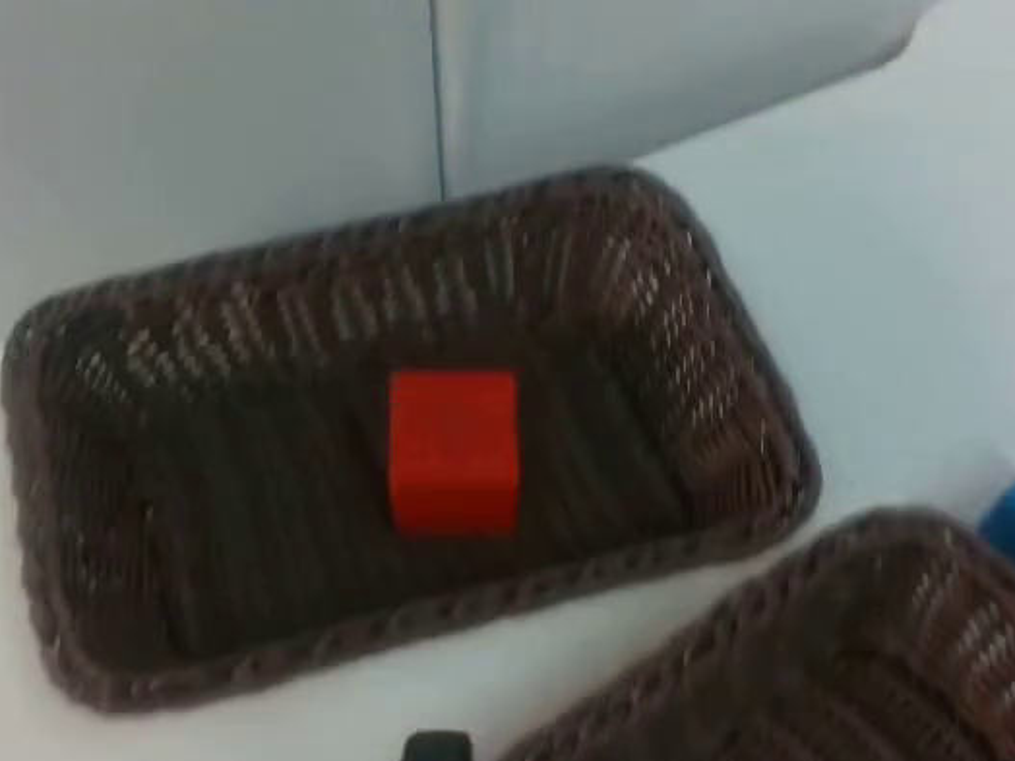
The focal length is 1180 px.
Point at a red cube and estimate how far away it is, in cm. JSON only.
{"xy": [454, 450], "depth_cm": 45.2}
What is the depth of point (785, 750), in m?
0.451
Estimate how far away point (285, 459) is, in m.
0.515
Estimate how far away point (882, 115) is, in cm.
62.1
